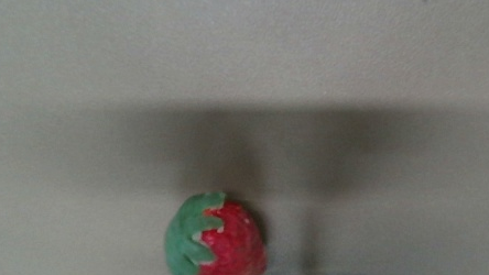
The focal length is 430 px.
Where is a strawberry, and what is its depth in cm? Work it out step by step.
Position in the image: (215, 251)
Edge pixels: (166, 251), (258, 233)
Size in pixels = sqrt((258 - 166)**2 + (251 - 233)**2) = 94 px
Physical size ~ 3.0 cm
Distance = focal length * physical size / size in pixels = 430 * 3.0 / 94 = 13.7 cm
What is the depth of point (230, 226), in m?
0.14
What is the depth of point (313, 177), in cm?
14.4
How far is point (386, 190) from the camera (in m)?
0.15
